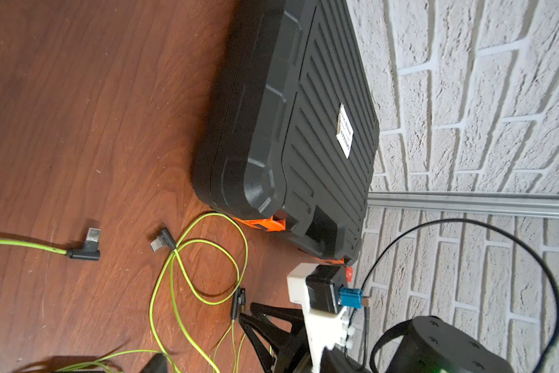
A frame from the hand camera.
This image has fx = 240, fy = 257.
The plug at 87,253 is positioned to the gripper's left.
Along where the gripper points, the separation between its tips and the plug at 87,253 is 3 inches.
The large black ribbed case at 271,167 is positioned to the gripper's right.
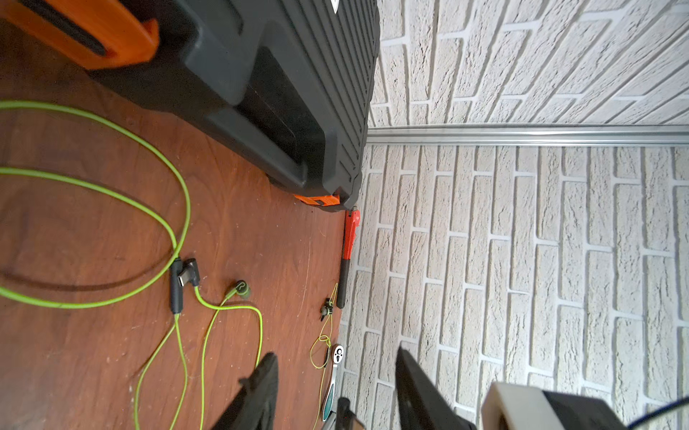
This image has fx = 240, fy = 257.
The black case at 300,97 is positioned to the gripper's left.
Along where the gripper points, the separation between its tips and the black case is 5 inches.
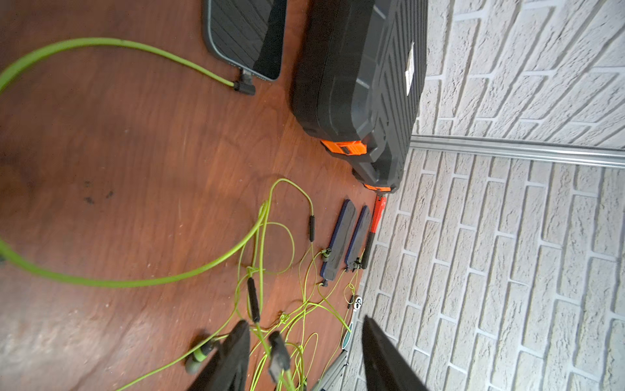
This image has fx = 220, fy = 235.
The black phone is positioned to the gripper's left.
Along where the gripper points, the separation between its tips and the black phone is 5 inches.
